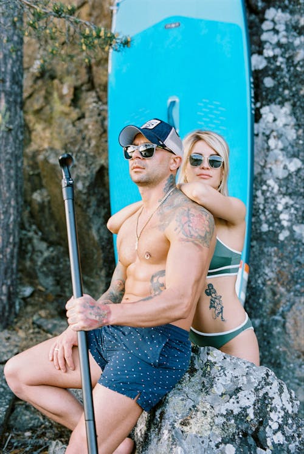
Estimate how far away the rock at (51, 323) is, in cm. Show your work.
Endpoints: (32, 322), (66, 327)
True size: about 28.5 cm
Size in the image = sqrt((66 - 32)^2 + (327 - 322)^2) = 34 px
Focal length: about 500 px
Depth = focal length * true size / size in the image = 500 * 28.5 / 34 = 419.1 cm
